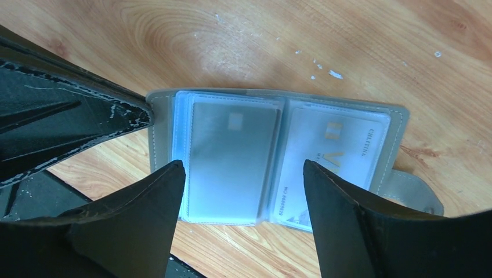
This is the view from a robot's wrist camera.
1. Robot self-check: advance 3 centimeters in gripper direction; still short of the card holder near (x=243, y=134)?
No
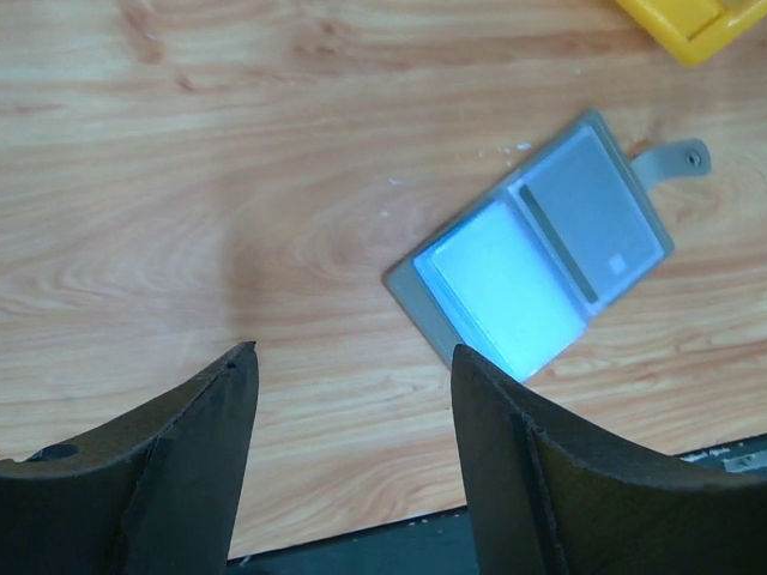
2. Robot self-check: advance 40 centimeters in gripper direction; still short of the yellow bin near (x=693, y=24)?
No
